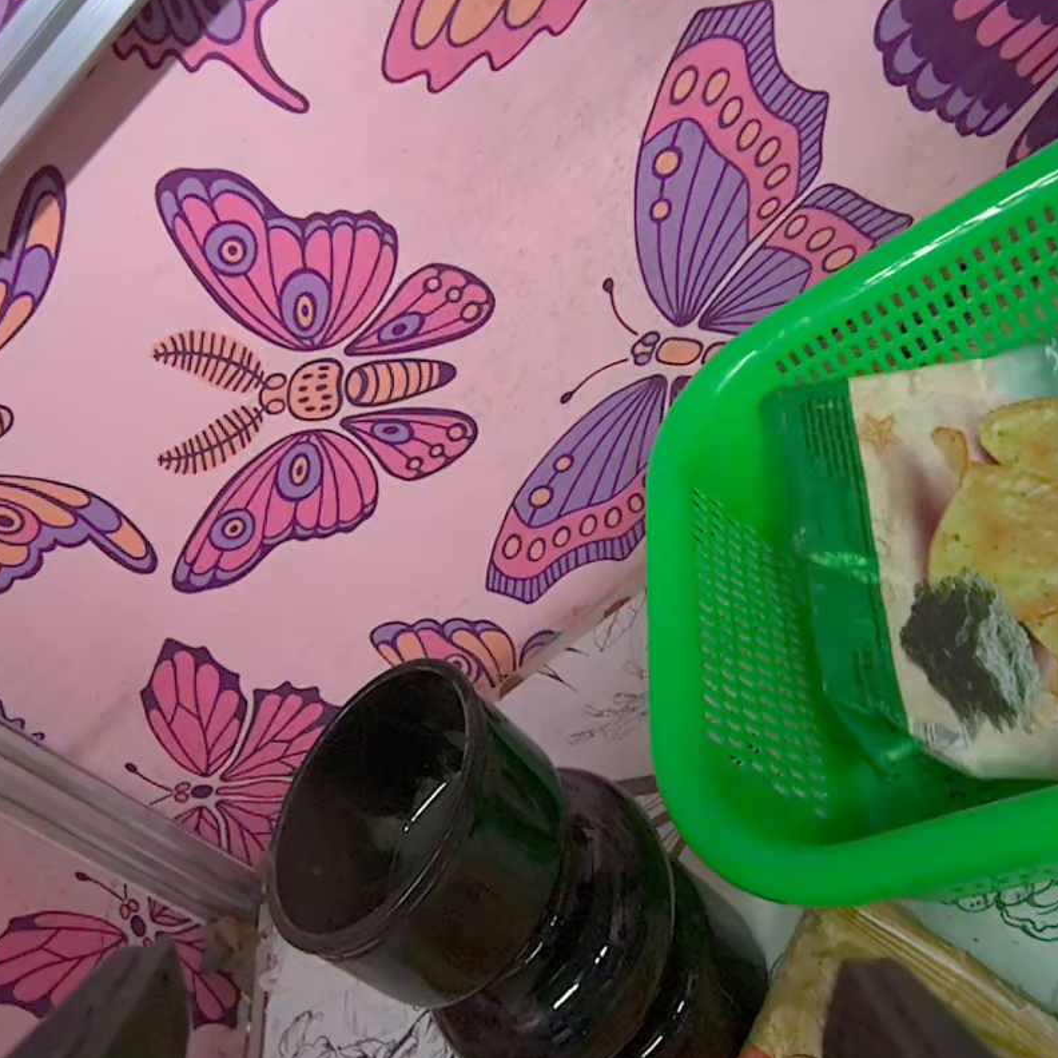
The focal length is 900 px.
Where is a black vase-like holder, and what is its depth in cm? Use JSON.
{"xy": [473, 872], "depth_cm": 25.7}
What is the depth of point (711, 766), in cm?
30.7
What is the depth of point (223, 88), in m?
0.416
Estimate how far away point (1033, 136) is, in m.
0.456
